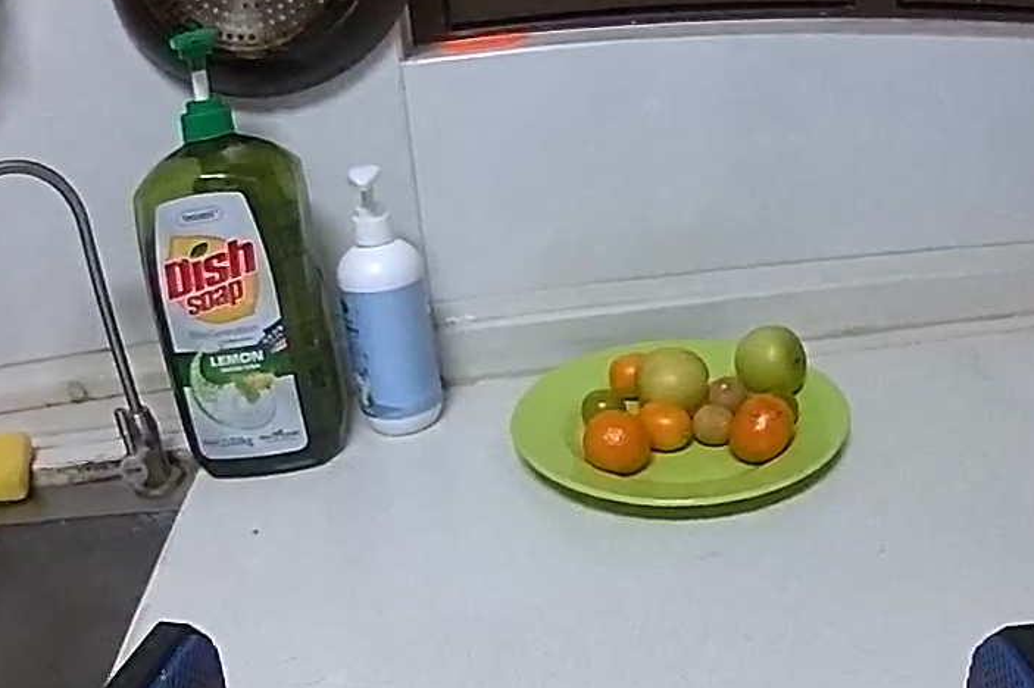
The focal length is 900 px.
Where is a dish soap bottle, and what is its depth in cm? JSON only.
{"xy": [381, 281], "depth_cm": 57.6}
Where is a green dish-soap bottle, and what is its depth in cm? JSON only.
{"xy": [225, 247], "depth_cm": 51.4}
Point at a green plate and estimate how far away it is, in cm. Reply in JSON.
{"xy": [692, 479], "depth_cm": 54.2}
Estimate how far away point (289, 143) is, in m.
0.619
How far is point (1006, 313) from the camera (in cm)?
74.5
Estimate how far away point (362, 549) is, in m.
0.505
